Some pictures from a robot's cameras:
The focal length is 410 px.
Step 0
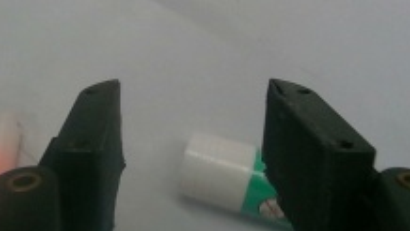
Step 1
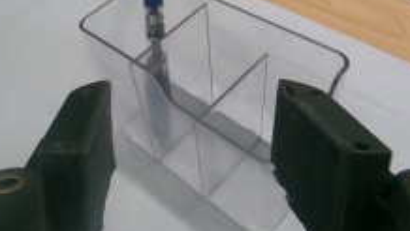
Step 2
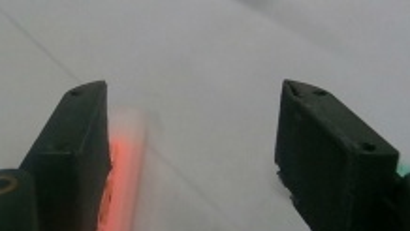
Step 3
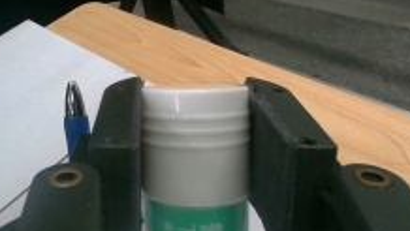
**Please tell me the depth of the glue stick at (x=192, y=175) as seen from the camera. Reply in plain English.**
Close to 9.1 cm.

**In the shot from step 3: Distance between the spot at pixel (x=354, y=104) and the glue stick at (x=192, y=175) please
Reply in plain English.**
Approximately 29.7 cm.

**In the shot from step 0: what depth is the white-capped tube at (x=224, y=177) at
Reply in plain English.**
Depth: 15.3 cm.

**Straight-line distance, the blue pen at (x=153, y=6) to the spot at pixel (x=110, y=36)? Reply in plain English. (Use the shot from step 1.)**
Straight line: 3.1 cm.

